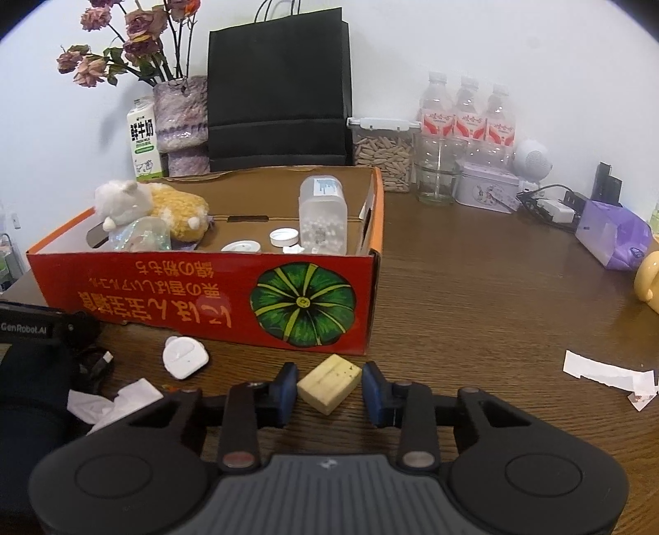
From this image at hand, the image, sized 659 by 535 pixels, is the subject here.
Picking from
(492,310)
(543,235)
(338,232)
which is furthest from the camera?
(543,235)

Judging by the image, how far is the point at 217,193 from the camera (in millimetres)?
372

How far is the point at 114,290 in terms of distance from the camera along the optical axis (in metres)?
0.18

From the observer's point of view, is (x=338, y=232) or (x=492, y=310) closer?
(x=492, y=310)

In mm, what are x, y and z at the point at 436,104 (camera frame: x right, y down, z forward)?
(188, -342, 444)

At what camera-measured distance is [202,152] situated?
0.53m

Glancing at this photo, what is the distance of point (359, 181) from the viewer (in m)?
0.34

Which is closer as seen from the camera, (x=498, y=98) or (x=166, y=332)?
(x=166, y=332)

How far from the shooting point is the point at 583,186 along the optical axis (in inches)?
18.79

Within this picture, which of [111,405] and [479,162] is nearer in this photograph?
[111,405]

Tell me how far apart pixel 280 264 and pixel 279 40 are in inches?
18.32

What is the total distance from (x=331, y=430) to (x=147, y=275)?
145 mm

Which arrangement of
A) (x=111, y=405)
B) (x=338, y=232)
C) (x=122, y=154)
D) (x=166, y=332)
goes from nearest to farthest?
(x=111, y=405) < (x=166, y=332) < (x=338, y=232) < (x=122, y=154)

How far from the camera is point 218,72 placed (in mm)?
411

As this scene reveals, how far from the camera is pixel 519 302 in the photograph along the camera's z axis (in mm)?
234

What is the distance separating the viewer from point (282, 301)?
6.63 inches

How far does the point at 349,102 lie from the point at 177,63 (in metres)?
0.34

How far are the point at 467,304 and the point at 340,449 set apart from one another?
0.16m

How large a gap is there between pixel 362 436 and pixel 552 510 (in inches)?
4.65

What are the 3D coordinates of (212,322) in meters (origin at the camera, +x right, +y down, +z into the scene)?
(-0.077, 0.016, 0.187)

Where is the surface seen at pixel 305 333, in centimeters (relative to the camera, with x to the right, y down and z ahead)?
(-1.5, 2.2, 18.2)

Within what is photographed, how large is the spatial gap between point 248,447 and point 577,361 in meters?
0.23

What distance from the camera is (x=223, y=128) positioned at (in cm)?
47.0
